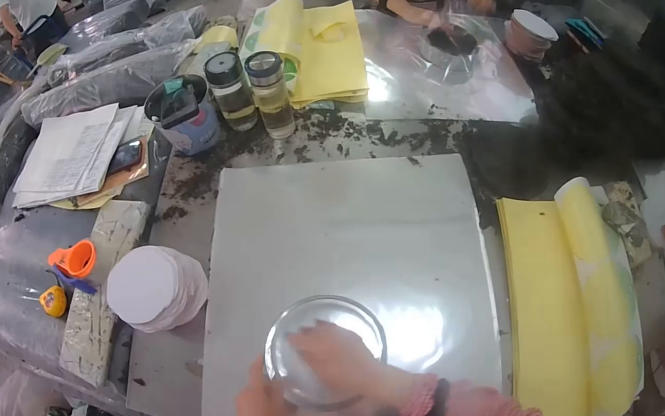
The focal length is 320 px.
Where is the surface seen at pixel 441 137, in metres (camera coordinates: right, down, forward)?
(0.248, -0.155, 0.673)

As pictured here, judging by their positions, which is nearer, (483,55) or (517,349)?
(517,349)

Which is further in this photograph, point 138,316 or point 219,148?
point 219,148

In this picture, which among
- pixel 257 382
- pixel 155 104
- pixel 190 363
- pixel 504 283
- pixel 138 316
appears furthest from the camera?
pixel 155 104

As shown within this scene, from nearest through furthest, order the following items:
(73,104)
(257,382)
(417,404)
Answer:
(417,404) → (257,382) → (73,104)

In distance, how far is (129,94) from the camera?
727 millimetres

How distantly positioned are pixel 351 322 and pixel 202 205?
373 millimetres

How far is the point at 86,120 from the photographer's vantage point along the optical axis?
2.340ft

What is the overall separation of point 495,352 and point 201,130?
2.358ft

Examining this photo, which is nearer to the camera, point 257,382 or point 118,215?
point 257,382

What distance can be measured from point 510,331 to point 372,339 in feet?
0.84

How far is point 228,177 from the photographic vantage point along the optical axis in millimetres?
632

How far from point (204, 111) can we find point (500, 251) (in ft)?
2.13

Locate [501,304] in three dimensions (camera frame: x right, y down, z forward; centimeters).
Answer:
(31.0, 17.1, 49.6)

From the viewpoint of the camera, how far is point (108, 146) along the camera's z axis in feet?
2.12

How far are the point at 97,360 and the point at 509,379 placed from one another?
0.75 m

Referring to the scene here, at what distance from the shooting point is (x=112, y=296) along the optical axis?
16.71 inches

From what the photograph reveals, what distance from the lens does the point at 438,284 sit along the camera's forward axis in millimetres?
509

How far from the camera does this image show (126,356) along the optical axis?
0.47m

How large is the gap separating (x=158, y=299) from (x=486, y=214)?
0.61 metres

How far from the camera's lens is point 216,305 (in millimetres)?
505

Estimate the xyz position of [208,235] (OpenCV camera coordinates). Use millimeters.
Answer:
(-235, 54, 572)

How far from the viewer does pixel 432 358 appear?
1.484 feet
